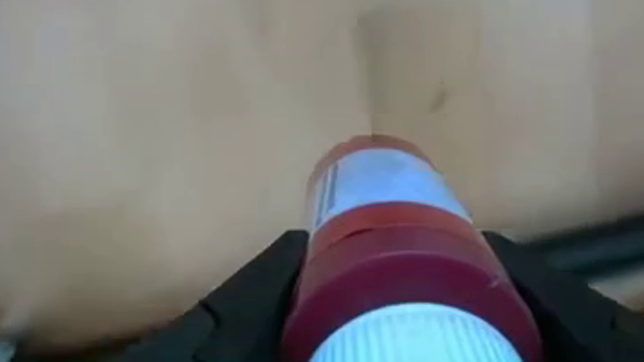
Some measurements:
Question: Can you tell me which is farther away, the point at [11, 353] or the point at [594, 310]? Answer in a sentence.
Answer: In this photo, of the point at [11, 353] and the point at [594, 310], the more distant one is the point at [11, 353].

Question: Which one's nearer, the point at [257, 184] or the point at [240, 280]? Answer in a sentence.
Answer: Looking at the point at [257, 184] and the point at [240, 280], the camera sits closer to the point at [240, 280].

Question: Tell me the distance from the viewpoint to the point at [610, 56]. Answer in a sentence.
Answer: The distance from the camera to the point at [610, 56] is 23.6 cm.

